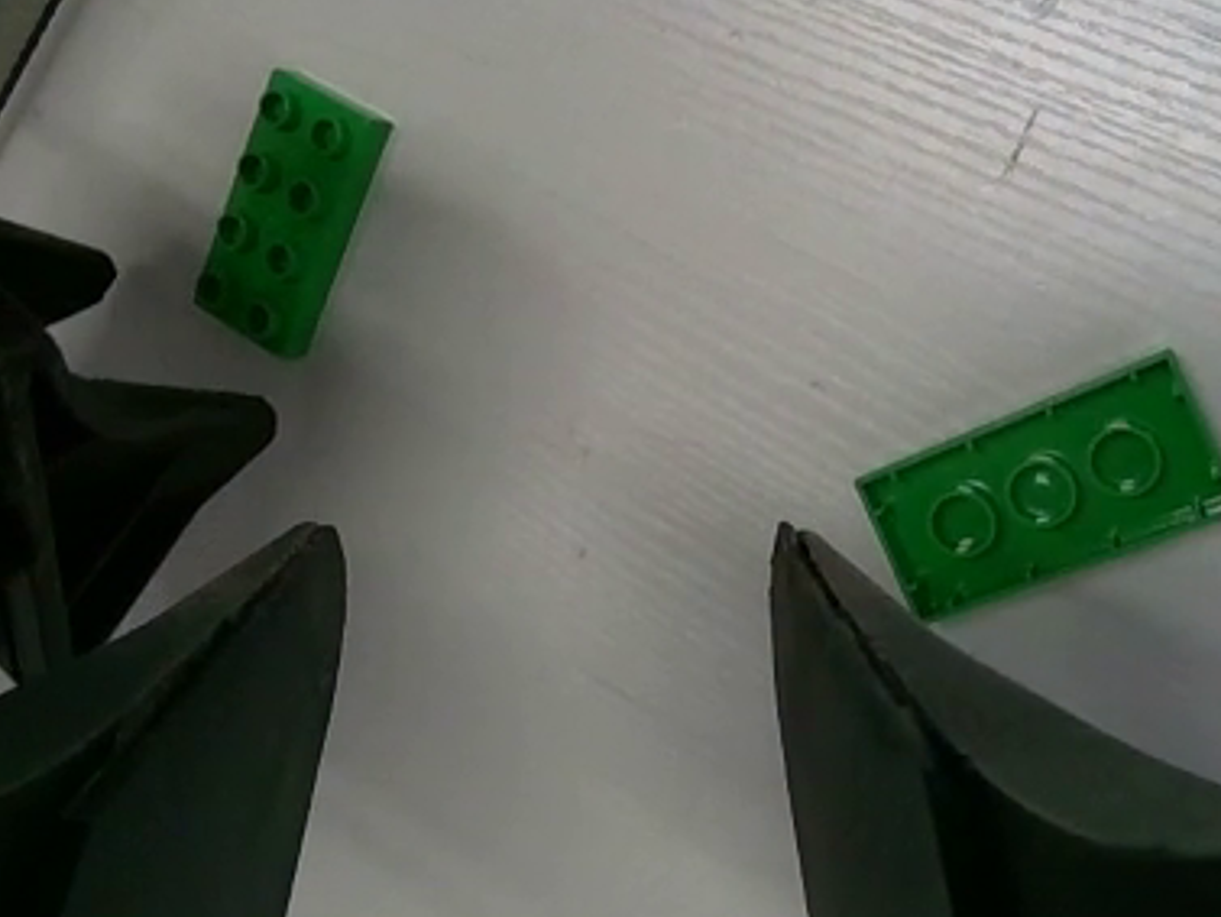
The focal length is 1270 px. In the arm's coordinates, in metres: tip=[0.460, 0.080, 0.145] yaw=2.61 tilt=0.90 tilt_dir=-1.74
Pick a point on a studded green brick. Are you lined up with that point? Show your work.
Studded green brick: pixel (293, 208)
Spot straight below the gripper: (833, 459)
Gap right in the picture ≈ -0.130 m
Gap up in the picture ≈ 0.055 m
Picture right, in the arm's axes = (cos(yaw), sin(yaw)) = (cos(2.61), sin(2.61)) = (-0.862, 0.507)
Picture up, in the arm's axes = (-sin(yaw), cos(yaw)) = (-0.507, -0.862)
Move = gap right × picture right + gap up × picture up = -0.130 × (-0.862, 0.507) + 0.055 × (-0.507, -0.862) = (0.084, -0.113) m
New position = tip + move = (0.460, 0.080) + (0.084, -0.113) = (0.544, -0.033) m
Length of the move = √(0.084² + (-0.113)²) = 0.141 m
Lined up (within 0.02 m)? 0.141 ≥ 0.02, so no
